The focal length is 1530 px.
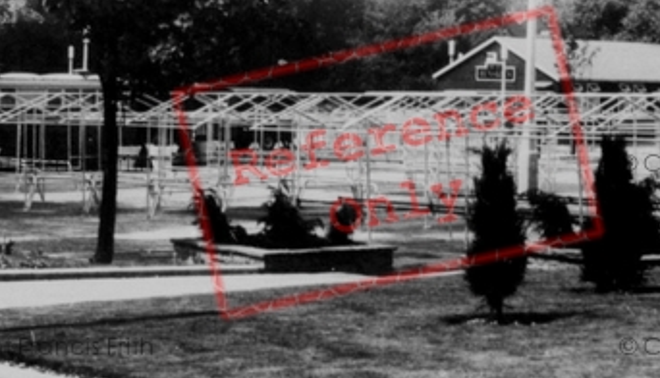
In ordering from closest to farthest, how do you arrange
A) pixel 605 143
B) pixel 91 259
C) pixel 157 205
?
pixel 605 143
pixel 91 259
pixel 157 205

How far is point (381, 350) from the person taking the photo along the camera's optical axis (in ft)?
37.8

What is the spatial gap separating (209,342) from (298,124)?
80.5 ft

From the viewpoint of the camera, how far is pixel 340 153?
107ft

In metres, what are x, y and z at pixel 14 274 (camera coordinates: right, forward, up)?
(-3.45, 16.94, -0.94)

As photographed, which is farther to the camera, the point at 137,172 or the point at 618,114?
the point at 137,172

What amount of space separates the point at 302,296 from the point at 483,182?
334 cm

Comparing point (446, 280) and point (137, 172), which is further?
point (137, 172)

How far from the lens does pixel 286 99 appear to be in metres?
46.8

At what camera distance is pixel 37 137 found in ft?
179

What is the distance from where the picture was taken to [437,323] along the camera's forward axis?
13.0 metres

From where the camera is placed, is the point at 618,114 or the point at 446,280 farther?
the point at 618,114

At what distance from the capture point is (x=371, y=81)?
238 feet

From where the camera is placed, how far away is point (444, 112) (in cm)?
3425

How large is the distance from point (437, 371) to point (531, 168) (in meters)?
22.8

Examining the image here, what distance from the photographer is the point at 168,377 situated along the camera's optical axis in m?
10.2

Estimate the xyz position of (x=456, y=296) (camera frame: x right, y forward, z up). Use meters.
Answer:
(1.24, 15.05, -1.05)

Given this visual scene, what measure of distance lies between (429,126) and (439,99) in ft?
36.1

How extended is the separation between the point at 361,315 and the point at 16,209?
1918 centimetres

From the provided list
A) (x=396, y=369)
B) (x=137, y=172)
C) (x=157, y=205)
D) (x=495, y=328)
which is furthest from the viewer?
(x=137, y=172)

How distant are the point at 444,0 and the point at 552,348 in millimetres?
66823

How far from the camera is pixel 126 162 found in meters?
53.7

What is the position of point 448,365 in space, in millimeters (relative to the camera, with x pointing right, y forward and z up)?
(830, 10711, -1234)
